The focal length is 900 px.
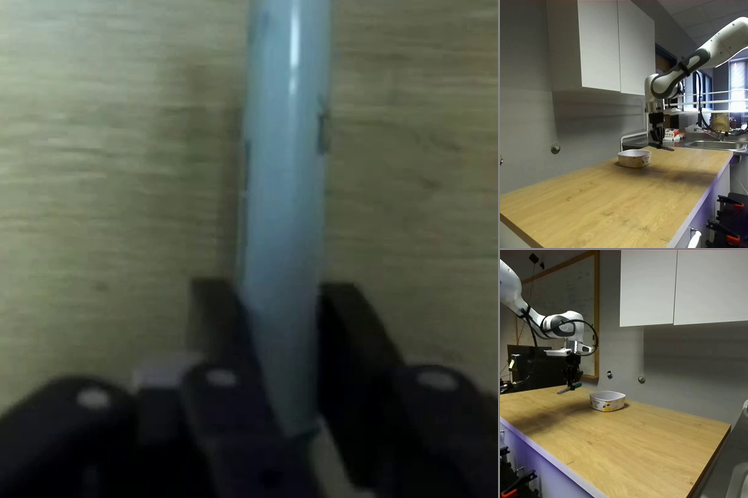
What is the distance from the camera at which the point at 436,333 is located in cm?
30.9

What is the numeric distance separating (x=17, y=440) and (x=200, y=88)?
0.598ft

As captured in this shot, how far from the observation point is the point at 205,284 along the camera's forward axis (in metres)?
0.167

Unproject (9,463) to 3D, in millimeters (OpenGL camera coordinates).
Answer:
(-29, -26, -106)

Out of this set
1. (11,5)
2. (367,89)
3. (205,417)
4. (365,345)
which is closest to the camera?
(205,417)

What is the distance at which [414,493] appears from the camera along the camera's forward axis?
122mm

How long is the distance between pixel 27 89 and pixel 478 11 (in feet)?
0.446

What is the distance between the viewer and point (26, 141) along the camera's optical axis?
0.895 feet

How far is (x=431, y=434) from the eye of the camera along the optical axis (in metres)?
0.120

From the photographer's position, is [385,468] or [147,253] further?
[147,253]

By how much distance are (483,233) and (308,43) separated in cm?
15.8

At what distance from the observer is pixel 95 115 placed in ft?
0.899

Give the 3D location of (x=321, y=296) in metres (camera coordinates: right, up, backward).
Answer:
(0.013, -0.009, -0.171)

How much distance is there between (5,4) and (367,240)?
13.4 centimetres

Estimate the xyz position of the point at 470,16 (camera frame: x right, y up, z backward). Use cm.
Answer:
(6.4, 6.9, -28.4)

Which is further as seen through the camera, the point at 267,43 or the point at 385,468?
the point at 267,43

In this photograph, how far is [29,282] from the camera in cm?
28.3

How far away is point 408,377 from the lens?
136 millimetres

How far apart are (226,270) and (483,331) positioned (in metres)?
0.087

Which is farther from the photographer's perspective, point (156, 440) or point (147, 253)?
point (147, 253)

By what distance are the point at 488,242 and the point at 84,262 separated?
0.128m

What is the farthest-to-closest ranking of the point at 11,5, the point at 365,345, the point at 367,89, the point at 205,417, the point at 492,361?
the point at 492,361 → the point at 367,89 → the point at 11,5 → the point at 365,345 → the point at 205,417

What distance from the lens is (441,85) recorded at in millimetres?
288
